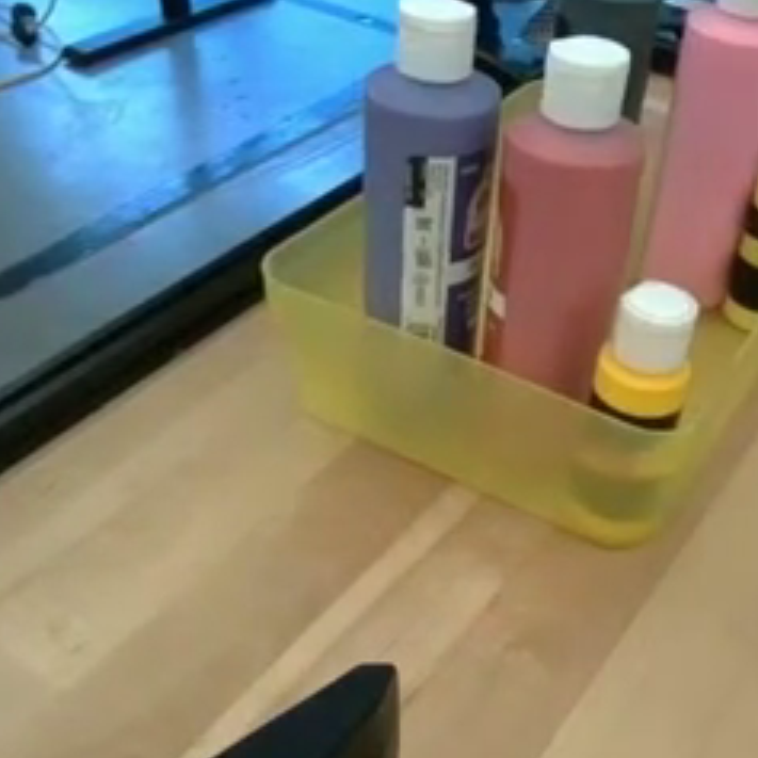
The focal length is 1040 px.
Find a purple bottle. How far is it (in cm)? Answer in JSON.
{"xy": [433, 103], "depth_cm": 35.9}
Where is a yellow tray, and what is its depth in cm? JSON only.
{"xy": [590, 471], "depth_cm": 38.0}
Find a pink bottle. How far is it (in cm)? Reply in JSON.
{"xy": [734, 68], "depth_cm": 44.8}
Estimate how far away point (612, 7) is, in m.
0.458
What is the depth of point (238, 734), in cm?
33.2
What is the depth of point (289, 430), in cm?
43.9
